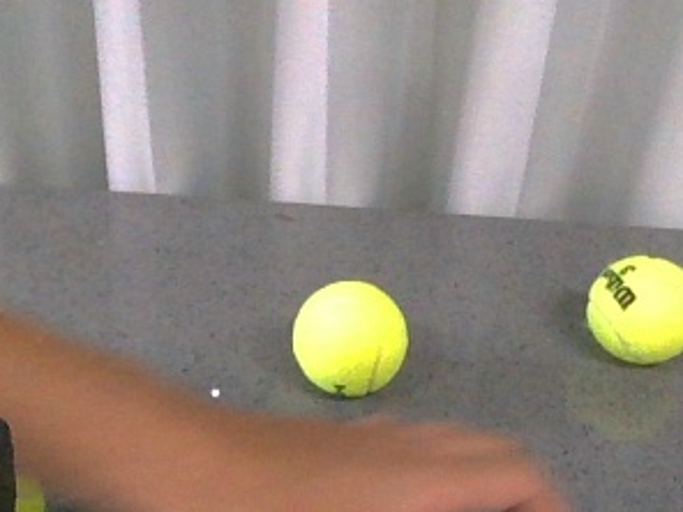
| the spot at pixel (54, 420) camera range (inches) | 11 |
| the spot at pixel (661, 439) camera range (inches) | 21 |
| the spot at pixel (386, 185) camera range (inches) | 30 |
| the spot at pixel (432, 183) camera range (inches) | 31 |
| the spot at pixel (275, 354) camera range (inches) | 23 |
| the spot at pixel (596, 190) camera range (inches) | 31 |
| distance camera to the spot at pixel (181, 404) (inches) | 12 |
